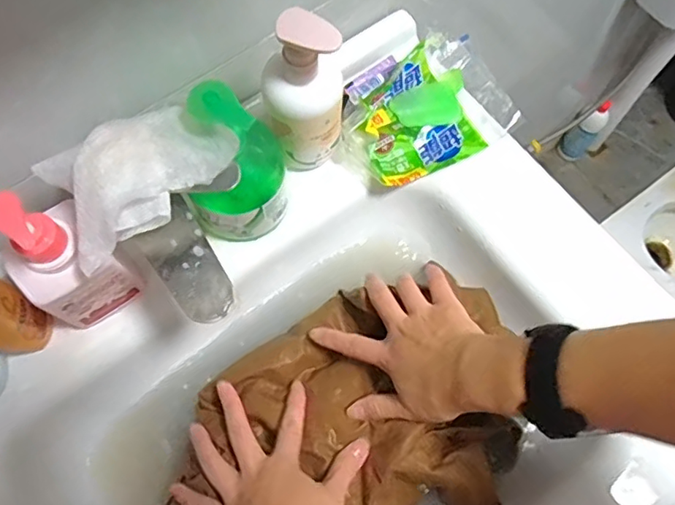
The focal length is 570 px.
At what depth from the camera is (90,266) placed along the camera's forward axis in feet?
1.211

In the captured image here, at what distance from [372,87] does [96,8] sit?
0.782 feet

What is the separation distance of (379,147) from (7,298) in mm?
324

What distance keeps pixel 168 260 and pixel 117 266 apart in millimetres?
67

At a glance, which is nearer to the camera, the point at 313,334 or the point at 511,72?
the point at 313,334

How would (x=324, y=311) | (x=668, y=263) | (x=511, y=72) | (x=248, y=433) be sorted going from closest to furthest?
(x=248, y=433)
(x=324, y=311)
(x=668, y=263)
(x=511, y=72)

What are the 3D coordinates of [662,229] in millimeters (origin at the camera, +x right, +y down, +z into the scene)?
(871, -62, 1530)

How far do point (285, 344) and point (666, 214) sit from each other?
134.7 cm

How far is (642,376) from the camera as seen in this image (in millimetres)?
283

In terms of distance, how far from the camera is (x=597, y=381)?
30.1cm

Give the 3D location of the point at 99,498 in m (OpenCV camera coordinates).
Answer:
(-0.195, 0.203, 0.469)

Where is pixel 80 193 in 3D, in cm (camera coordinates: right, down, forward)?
(-16.2, -3.8, 36.0)

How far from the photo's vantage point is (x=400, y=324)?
1.453ft

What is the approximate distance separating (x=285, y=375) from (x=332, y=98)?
0.236 m

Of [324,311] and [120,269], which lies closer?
[120,269]

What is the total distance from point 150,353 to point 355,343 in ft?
0.634

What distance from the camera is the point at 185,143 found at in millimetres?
371

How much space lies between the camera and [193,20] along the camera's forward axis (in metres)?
0.485

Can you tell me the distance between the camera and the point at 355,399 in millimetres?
467

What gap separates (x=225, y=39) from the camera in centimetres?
49.6

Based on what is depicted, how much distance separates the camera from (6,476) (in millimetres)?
433

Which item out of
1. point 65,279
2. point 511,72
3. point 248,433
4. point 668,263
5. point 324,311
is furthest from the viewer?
point 511,72

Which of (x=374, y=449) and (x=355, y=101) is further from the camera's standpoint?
(x=355, y=101)
